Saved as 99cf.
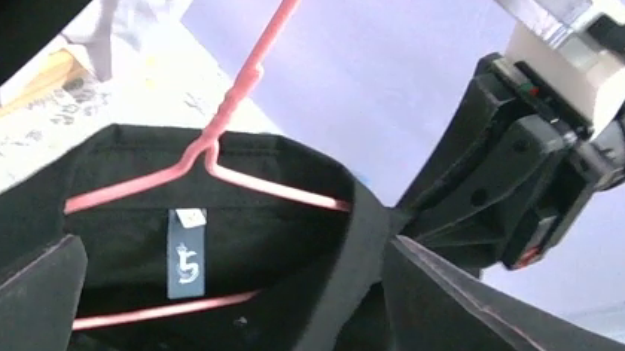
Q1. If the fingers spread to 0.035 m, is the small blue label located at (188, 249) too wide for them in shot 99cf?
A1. no

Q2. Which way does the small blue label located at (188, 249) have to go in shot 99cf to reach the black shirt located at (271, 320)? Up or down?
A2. down

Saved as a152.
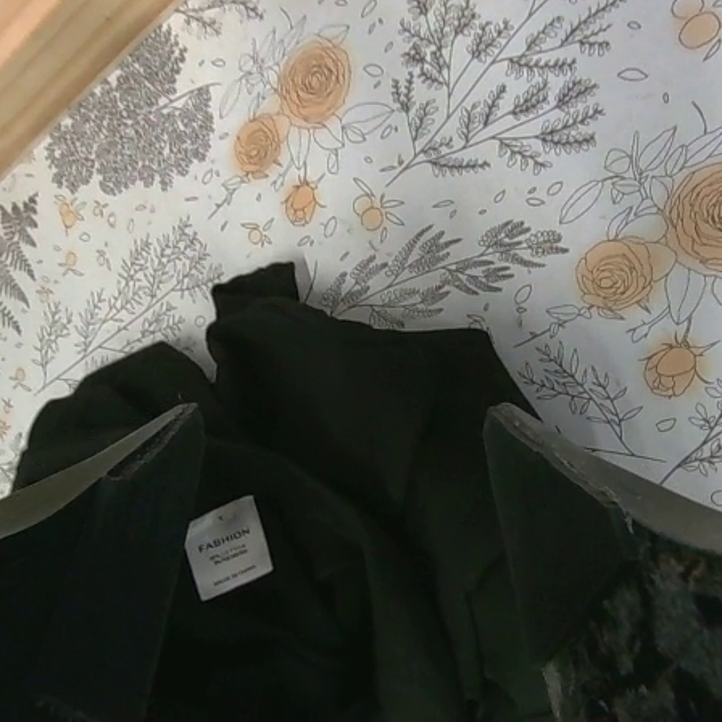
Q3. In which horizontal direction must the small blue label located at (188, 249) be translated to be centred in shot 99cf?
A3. right

